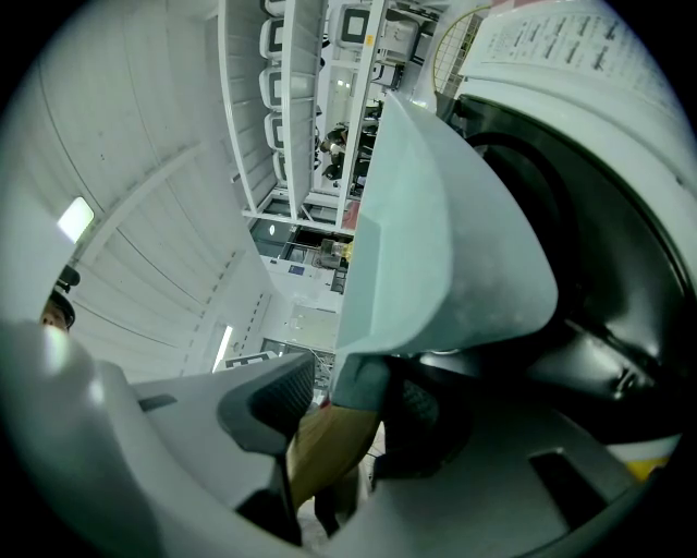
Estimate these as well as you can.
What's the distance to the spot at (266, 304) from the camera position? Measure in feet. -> 13.7ft
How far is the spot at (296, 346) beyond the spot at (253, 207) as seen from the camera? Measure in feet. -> 8.3ft
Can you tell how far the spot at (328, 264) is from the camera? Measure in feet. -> 16.6ft
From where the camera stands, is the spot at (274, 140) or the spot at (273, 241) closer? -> The spot at (274, 140)
